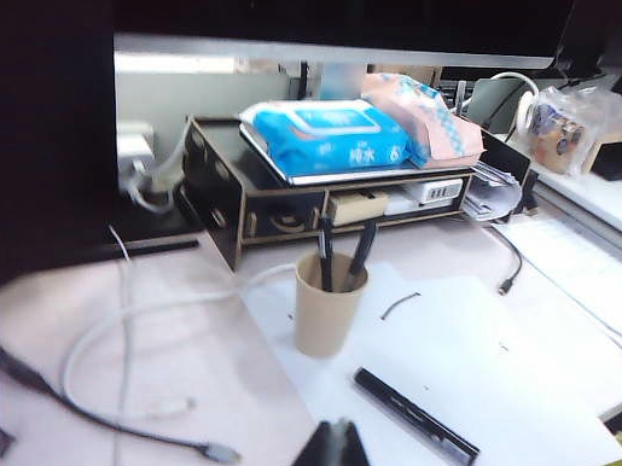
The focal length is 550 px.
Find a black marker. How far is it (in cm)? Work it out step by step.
Location: (397, 403)
Edges: (355, 375), (475, 459)
Size in pixels = √((475 - 355)² + (459 - 375)²) = 146 px
Real size ≈ 13.6 cm
Distance from the camera = focal length × real size / size in pixels = 550 × 13.6 / 146 = 51.2 cm
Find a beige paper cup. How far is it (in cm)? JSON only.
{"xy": [325, 313], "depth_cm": 53.0}
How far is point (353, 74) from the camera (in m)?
0.789
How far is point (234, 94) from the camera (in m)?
0.775
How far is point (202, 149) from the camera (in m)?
0.691
